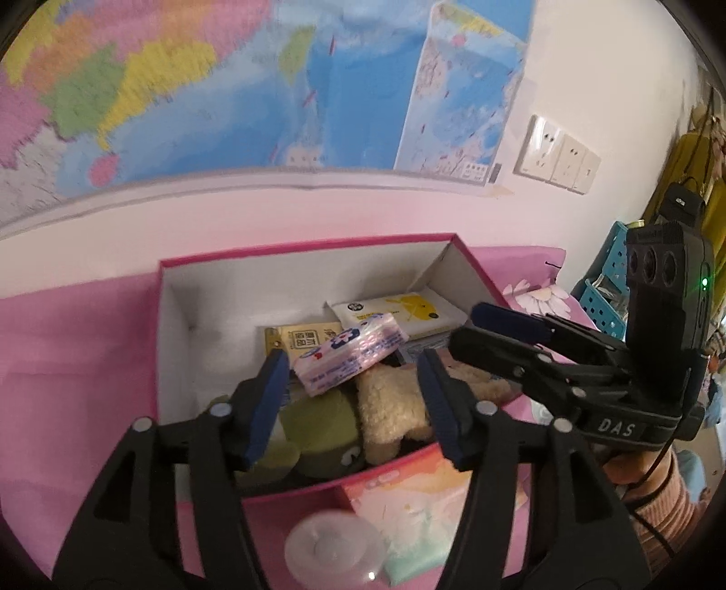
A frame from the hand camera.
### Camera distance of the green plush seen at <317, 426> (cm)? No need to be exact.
16 centimetres.

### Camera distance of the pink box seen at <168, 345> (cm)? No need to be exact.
17 centimetres.

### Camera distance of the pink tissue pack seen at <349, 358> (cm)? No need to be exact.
17 centimetres.

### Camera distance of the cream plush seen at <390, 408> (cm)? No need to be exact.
15 centimetres.

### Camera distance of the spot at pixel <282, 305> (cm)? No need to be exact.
27 centimetres.

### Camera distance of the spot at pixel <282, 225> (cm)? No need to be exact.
26 centimetres.

